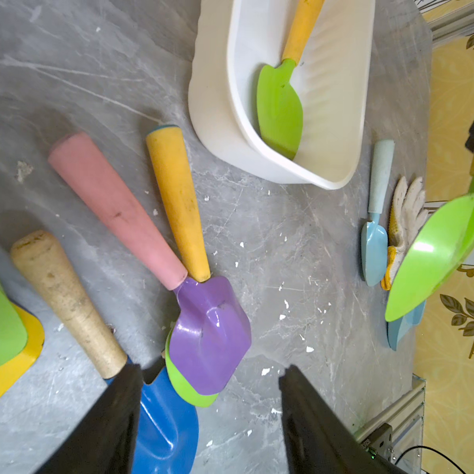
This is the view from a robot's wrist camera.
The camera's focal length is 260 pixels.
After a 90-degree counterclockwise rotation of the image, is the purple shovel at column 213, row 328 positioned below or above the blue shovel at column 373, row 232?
below
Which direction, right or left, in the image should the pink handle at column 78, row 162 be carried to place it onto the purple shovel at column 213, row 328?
right
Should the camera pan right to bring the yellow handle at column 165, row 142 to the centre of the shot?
no
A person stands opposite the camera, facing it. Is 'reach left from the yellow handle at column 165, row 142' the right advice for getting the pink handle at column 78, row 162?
no
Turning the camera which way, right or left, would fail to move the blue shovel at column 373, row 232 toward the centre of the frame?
left
